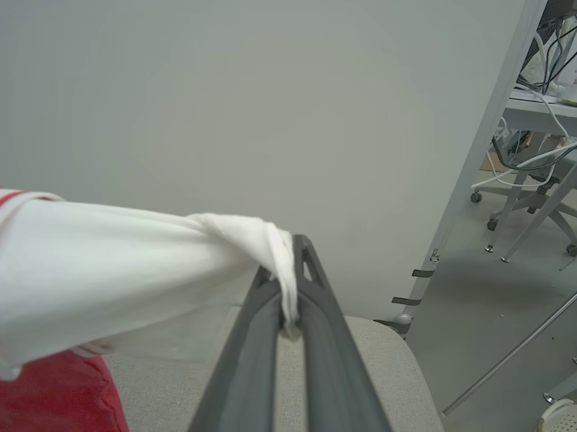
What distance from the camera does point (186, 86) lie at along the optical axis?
1.720 ft

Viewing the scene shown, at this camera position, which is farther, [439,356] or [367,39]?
[439,356]

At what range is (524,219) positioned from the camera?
6.127 ft

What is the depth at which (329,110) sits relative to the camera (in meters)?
0.521

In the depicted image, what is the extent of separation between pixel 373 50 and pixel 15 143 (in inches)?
30.32

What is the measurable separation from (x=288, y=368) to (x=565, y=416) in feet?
2.419

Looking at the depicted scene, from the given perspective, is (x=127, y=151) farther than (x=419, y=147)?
Yes

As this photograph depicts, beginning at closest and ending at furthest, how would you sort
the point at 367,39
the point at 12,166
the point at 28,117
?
the point at 367,39, the point at 28,117, the point at 12,166

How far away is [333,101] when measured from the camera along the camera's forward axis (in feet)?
1.682

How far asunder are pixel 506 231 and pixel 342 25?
181.4cm

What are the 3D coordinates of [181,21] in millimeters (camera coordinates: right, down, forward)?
(-174, -320, 469)

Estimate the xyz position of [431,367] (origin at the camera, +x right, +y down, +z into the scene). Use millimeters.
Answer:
(474, 502, 974)

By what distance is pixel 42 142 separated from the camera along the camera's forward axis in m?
0.614

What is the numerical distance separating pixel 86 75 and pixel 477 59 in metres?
0.676

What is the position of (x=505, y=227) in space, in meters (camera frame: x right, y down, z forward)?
(1.315, 0.068, 1.793)

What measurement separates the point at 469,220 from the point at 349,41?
175.6 cm

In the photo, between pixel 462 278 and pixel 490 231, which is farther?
pixel 490 231

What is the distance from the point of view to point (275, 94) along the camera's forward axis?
1.697 ft

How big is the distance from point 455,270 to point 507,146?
86.0cm

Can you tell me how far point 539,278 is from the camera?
140.1cm

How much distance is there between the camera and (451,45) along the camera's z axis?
0.449 meters

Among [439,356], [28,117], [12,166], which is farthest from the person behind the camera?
[439,356]

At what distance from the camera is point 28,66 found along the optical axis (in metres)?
0.529
